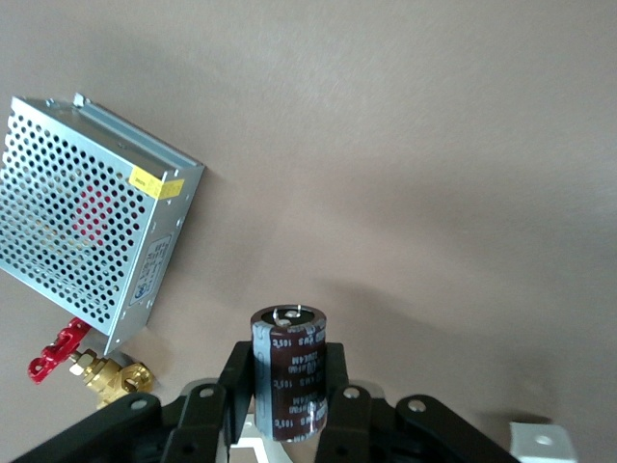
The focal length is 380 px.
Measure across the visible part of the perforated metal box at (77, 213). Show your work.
Physical size: about 12.1 cm
Opposite edges: (47, 297), (115, 114)
Size in the image = sqrt((115 - 47)^2 + (297 - 114)^2) = 195 px
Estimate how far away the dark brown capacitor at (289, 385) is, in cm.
15.1
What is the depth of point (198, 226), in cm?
23.6
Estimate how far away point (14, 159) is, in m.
0.21
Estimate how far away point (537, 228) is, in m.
0.19
